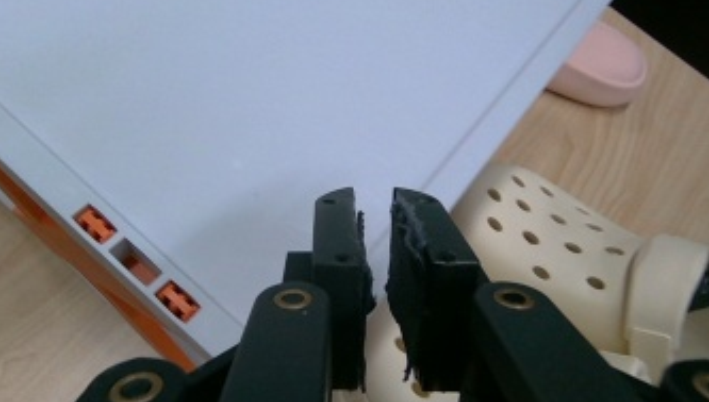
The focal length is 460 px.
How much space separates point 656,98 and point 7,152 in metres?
0.54

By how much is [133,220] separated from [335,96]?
2.64 inches

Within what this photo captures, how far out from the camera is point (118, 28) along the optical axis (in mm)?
127

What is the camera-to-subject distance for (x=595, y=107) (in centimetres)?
44.1

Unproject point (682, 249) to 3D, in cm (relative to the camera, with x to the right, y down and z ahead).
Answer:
(16.8, 2.5, 24.5)

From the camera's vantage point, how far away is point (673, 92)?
486mm

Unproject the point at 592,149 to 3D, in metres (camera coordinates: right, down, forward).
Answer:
(0.206, -0.044, 0.415)

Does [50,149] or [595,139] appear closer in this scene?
[50,149]

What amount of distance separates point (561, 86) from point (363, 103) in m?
0.34

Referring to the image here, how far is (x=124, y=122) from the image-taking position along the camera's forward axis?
0.377ft

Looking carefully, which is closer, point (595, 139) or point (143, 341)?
point (143, 341)

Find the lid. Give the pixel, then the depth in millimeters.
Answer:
[228, 84], 129 millimeters

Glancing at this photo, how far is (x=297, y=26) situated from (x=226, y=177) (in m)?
0.06

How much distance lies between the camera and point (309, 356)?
60 millimetres

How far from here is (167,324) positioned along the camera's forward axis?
102mm

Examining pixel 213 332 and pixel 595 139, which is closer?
pixel 213 332

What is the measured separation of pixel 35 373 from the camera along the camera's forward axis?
225 millimetres

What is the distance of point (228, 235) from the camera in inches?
4.33
